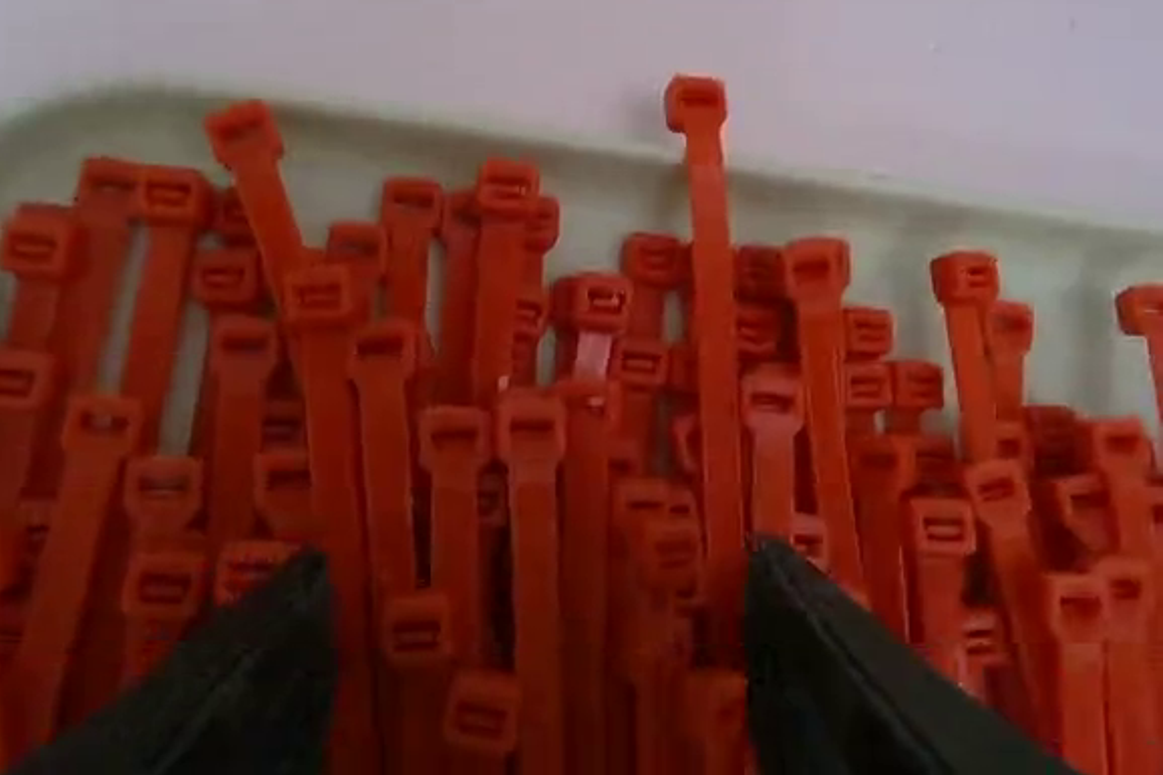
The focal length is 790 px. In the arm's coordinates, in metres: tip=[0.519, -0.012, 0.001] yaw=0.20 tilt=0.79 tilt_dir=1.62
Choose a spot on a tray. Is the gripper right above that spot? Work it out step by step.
Tray: at (1067, 264)
Going straight down, the gripper lands at: (532, 585)
Error right in the image ≈ 0.102 m
Error up in the image ≈ 0.054 m
Image right, in the arm's axes = (cos(yaw), sin(yaw)) = (cos(0.20), sin(0.20)) = (0.980, 0.199)
Image up, in the arm's axes = (-sin(yaw), cos(yaw)) = (-0.199, 0.980)
Move = error right × image right + error up × image up = 0.102 × (0.980, 0.199) + 0.054 × (-0.199, 0.980) = (0.089, 0.073) m
Target = tip + move = (0.519, -0.012) + (0.089, 0.073) = (0.608, 0.061) m
Length of the move = √(0.089² + 0.073²) = 0.115 m
Lined up (within 0.02 m)? 0.115 ≥ 0.02, so no
